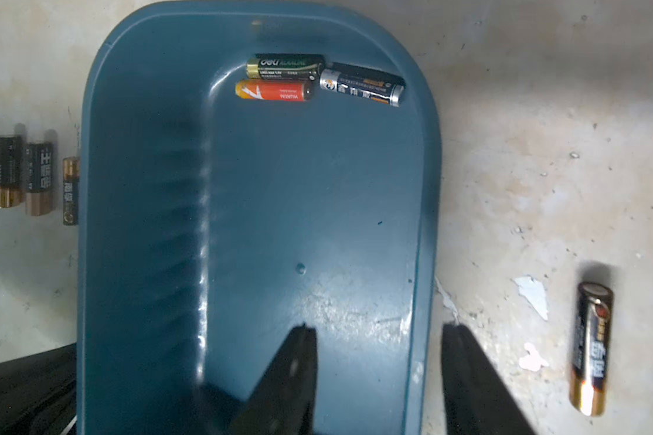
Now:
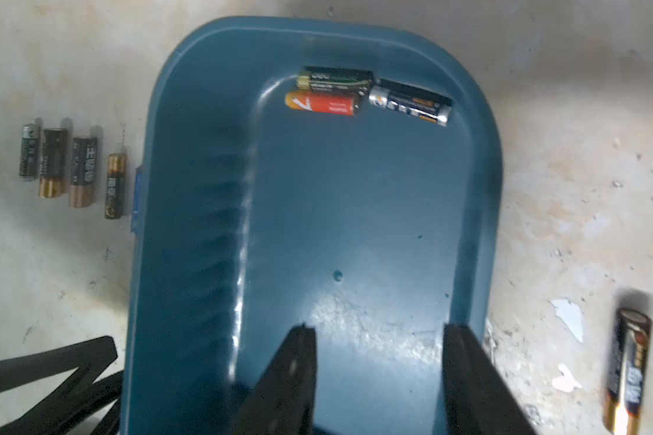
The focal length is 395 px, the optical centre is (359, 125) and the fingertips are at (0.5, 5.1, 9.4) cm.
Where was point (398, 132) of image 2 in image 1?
[351, 117]
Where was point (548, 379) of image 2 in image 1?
[515, 358]
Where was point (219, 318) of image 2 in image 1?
[183, 319]
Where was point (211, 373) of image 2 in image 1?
[178, 375]
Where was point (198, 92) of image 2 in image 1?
[139, 83]
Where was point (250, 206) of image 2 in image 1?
[207, 202]
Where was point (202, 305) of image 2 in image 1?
[163, 307]
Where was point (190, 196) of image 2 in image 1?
[141, 193]
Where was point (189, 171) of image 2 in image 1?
[137, 167]
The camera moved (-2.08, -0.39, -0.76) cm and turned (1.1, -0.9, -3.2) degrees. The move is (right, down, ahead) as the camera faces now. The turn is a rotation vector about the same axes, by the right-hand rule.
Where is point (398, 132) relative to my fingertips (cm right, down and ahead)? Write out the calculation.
Match in image 1: (351, 117)
Lens distortion: small
With the camera's turn undone = (351, 117) rotated by (-1.1, 0.9, 3.2) degrees = (357, 124)
Parallax in x = 357 - 398 = -41 px
Pixels from centre = 357 - 359 = -2 px
Depth = (focal length × move right - pixels from centre × move ahead) / parallax = (395 × (-2.08) - (-2) × (-0.76)) / (-41) = (-821.6 - 1.52) / (-41) = -823.12 / (-41) = 20.1 cm
Right of the camera = (x - centre x) × depth / focal length = (398 - 359) × 20.1 / 395 = 2.0 cm
Down from the camera = (y - centre y) × depth / focal length = (132 - 125) × 20.1 / 395 = 0.4 cm
Offset = (right, down, depth) - fingertips = (2.0, 0.4, 20.1) - (0.5, 5.1, 9.4) = (1.5, -4.7, 10.7) cm
Between the fingers? no
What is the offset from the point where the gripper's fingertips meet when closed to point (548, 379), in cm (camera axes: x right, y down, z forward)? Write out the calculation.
Match in image 1: (515, 358)
Lens distortion: small
With the camera's turn undone = (515, 358) rotated by (-1.1, 0.9, 3.2) degrees = (510, 379)
Parallax in x = 510 - 548 = -38 px
Pixels from centre = 510 - 359 = 151 px
Depth = (focal length × move right - pixels from centre × move ahead) / parallax = (395 × (-2.08) - 151 × (-0.76)) / (-38) = (-821.6 - (-114.76)) / (-38) = -706.84 / (-38) = 18.6 cm
Right of the camera ≈ 8.9 cm
Down from the camera ≈ 11.1 cm
Offset = (right, down, depth) - fingertips = (8.9, 11.1, 18.6) - (0.5, 5.1, 9.4) = (8.4, 6.0, 9.2) cm
Between the fingers? no
